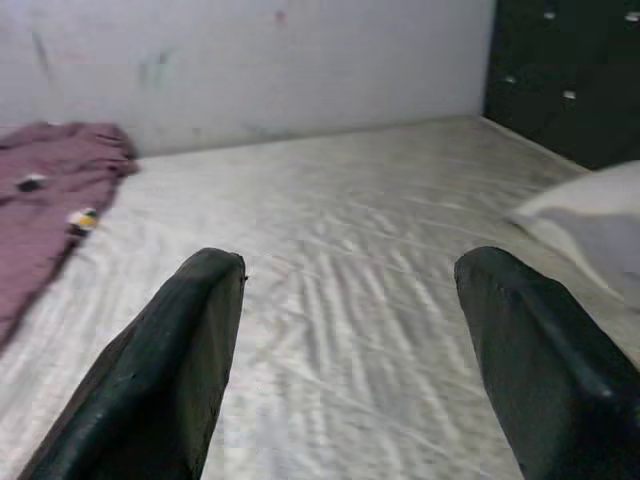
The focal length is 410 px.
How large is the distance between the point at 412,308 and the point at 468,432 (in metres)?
0.216

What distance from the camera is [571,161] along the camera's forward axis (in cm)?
106.9

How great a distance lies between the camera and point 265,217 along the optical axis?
95.0cm

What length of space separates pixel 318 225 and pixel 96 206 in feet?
1.929

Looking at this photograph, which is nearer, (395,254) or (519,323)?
(519,323)

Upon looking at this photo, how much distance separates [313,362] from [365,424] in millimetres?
118

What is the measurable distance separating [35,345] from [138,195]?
1.757ft

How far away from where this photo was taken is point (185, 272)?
0.082m

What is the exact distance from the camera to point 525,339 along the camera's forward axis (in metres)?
0.074

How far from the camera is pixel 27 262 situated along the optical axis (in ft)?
2.745

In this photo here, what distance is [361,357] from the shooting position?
58.1 cm

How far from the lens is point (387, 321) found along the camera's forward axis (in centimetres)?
63.7

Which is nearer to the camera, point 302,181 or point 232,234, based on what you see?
point 232,234

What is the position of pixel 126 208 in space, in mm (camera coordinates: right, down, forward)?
(-500, -76, 1053)

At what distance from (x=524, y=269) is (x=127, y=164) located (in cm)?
132.3

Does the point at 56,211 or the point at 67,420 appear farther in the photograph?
the point at 56,211

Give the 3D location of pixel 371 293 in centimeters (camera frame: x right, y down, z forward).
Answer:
(8.9, 9.5, 69.6)

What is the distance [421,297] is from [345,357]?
7.06 inches

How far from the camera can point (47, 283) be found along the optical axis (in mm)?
799

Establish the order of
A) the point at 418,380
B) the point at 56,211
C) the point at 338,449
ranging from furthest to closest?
the point at 56,211, the point at 418,380, the point at 338,449

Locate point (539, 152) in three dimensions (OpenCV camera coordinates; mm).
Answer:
(623, -242, 1147)

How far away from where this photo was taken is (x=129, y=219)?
1.003 metres

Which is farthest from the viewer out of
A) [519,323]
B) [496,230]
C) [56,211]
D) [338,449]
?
[56,211]
